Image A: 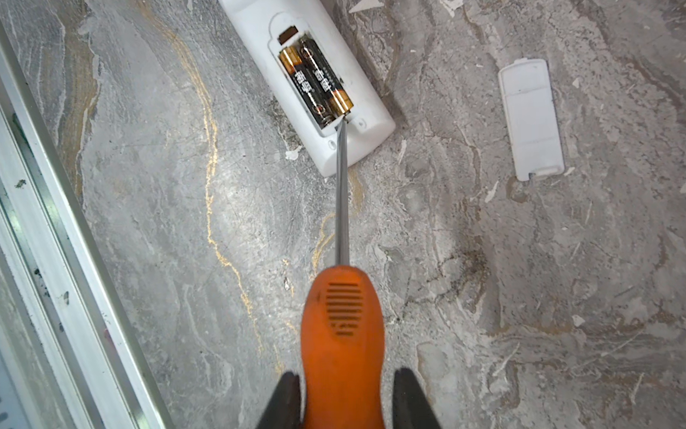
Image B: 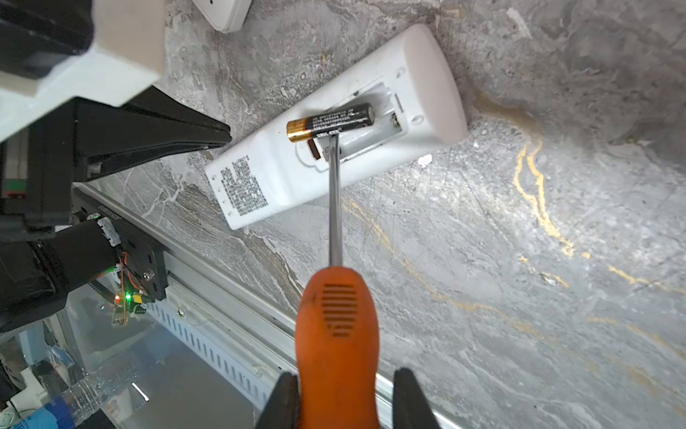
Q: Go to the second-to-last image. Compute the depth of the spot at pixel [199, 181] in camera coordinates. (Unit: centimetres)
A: about 22.7 centimetres
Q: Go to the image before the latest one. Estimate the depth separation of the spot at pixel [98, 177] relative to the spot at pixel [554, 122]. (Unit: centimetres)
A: about 4.1 centimetres
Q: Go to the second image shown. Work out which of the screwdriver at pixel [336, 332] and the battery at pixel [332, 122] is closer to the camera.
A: the screwdriver
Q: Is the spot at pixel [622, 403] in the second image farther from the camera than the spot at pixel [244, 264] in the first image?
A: no
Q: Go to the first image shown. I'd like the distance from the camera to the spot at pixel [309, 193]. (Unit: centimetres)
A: about 21.9 centimetres
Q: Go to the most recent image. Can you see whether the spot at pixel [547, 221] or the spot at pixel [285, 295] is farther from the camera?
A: the spot at pixel [285, 295]
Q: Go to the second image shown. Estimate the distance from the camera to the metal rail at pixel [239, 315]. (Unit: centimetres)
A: about 33.6 centimetres
